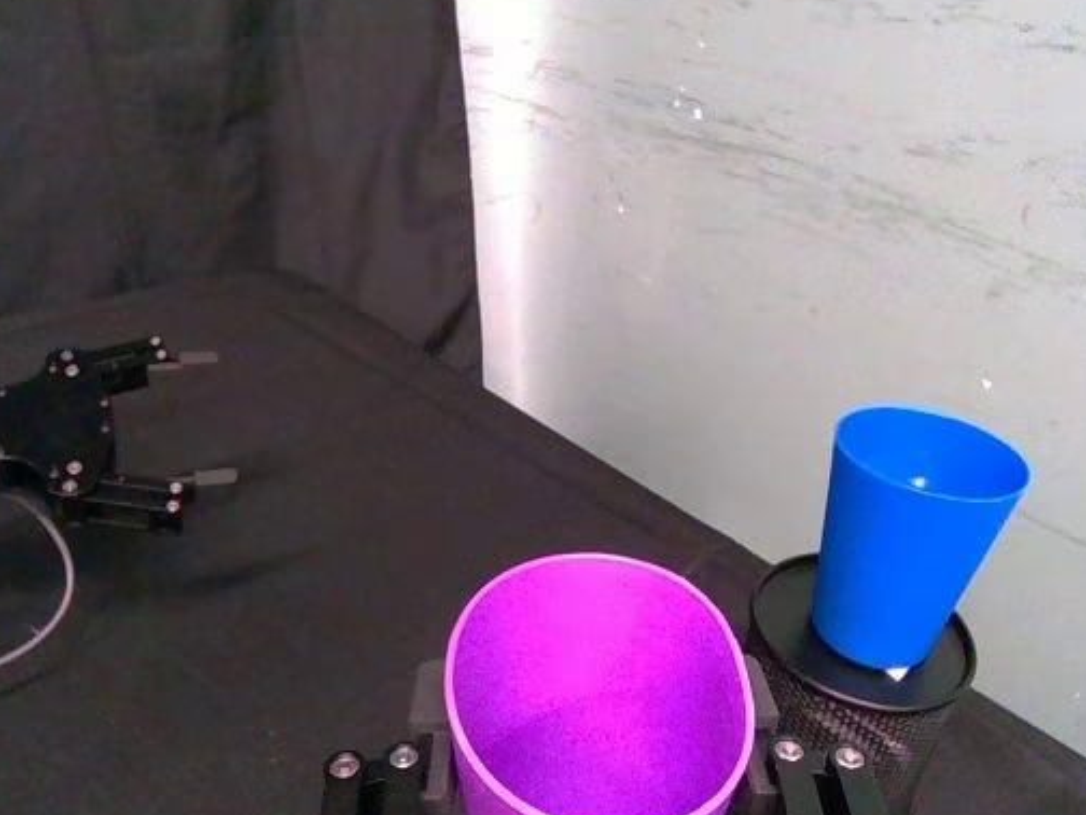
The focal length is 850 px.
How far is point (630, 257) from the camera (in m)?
0.90
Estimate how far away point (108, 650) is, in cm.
42.1
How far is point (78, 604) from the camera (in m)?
0.45
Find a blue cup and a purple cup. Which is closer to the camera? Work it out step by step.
Blue cup: pixel (923, 496), depth: about 26.4 cm
Purple cup: pixel (597, 675), depth: about 17.1 cm
Compare the depths: 17.1 < 26.4
Answer: purple cup
